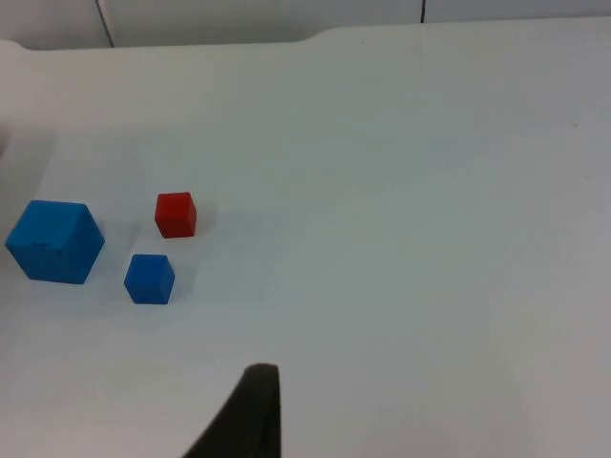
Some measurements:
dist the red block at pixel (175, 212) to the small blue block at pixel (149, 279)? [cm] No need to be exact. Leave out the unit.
7
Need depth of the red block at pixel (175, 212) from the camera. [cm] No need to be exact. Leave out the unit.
51
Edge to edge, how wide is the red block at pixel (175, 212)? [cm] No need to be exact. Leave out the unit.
4
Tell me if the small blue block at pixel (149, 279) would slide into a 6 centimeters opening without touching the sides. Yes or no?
yes
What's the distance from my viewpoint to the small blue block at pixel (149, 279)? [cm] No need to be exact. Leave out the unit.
46
